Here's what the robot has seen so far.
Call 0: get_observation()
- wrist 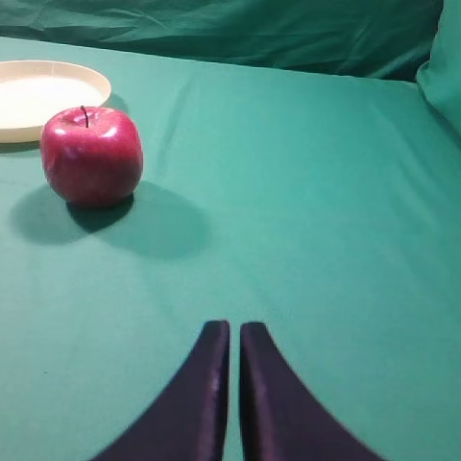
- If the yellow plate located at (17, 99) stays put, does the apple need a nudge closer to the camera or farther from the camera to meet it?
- Farther.
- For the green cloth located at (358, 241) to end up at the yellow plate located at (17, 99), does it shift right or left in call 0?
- Left.
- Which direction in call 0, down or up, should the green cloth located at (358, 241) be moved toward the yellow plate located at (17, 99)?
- Up.
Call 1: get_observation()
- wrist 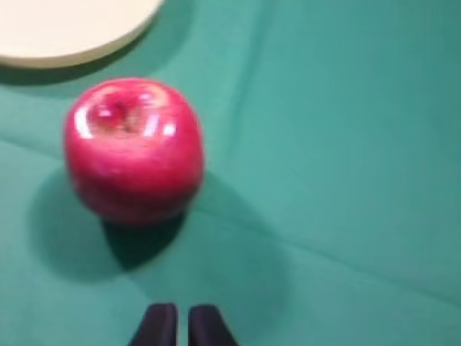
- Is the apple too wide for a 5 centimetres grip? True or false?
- True.
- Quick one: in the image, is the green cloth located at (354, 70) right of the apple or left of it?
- Right.
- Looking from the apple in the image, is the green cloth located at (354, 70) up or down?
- Up.
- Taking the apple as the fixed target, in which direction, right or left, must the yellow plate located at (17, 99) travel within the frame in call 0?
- Right.
